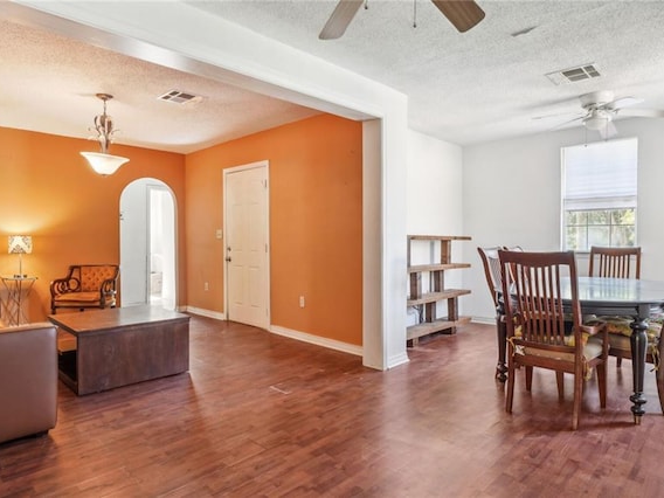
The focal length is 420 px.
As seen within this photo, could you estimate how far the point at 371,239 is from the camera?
3860mm

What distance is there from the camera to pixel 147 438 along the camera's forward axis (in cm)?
250

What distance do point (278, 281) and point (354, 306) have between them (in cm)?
124

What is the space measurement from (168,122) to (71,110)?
38.2 inches

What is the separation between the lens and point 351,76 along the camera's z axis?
3.48 meters

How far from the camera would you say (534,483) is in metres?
2.00

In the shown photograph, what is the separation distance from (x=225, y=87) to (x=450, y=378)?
3.23 m

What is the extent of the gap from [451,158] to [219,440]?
485 cm

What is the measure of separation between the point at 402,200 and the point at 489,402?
74.8 inches

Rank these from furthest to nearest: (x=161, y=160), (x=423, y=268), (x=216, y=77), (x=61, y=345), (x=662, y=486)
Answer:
1. (x=161, y=160)
2. (x=423, y=268)
3. (x=61, y=345)
4. (x=216, y=77)
5. (x=662, y=486)

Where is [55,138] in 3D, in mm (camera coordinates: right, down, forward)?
(-3620, -1448, 5555)

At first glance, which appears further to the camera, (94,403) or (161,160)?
(161,160)

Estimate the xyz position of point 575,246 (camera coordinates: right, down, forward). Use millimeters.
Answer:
(3033, -37, 5216)

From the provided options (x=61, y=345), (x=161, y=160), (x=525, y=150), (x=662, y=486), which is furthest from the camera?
(x=161, y=160)

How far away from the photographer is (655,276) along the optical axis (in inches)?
181

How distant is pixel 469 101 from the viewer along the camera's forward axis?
4.16m

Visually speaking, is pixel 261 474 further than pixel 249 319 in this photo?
No

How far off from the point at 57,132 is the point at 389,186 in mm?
4473

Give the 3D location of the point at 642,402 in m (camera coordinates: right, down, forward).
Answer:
(1.95, 0.96, 2.63)

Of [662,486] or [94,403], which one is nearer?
[662,486]

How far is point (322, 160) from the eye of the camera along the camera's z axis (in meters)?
4.63

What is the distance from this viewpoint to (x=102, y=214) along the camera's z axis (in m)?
5.98

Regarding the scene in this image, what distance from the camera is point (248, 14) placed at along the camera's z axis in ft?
8.43
